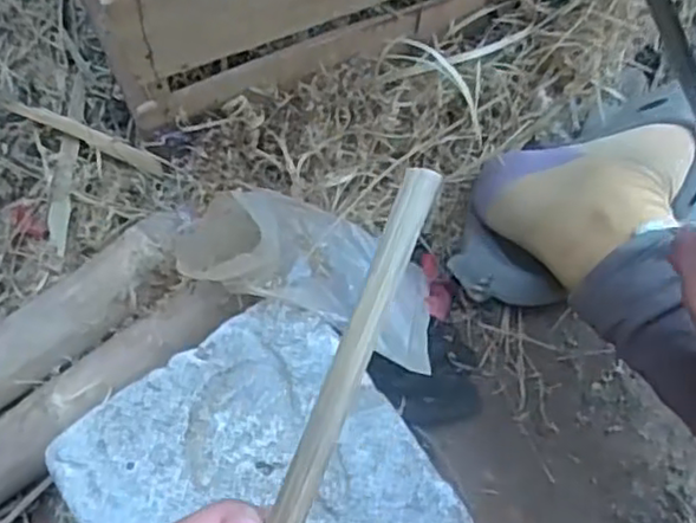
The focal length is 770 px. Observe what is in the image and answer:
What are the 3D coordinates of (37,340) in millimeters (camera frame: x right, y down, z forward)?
(-212, 54, 520)

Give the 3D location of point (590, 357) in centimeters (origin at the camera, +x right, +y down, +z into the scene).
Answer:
(18.5, 7.4, 59.8)

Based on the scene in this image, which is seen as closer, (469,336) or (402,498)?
(402,498)

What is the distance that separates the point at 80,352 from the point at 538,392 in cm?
33.6

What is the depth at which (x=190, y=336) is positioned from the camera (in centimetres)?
53.3

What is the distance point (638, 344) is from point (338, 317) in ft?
0.620

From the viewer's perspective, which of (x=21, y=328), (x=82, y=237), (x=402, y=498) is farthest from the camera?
(x=82, y=237)

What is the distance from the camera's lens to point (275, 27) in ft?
1.678

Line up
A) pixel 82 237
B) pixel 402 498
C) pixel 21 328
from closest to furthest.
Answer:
pixel 402 498 < pixel 21 328 < pixel 82 237

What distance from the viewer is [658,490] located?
1.890 ft

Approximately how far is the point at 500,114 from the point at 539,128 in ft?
0.129

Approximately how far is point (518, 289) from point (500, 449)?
0.119 m

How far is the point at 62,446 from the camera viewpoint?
465 millimetres

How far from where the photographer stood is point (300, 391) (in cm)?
48.2

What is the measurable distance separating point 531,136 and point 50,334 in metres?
0.380

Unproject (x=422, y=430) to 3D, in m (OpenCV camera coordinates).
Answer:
(0.054, 0.124, 0.567)

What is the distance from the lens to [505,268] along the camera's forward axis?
572 mm

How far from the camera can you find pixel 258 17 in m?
0.490

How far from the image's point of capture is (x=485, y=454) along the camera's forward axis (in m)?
0.573

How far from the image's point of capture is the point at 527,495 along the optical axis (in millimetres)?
568

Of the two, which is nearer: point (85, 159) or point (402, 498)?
point (402, 498)

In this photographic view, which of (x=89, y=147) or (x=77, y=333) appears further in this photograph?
(x=89, y=147)

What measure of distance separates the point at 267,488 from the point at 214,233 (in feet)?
0.540
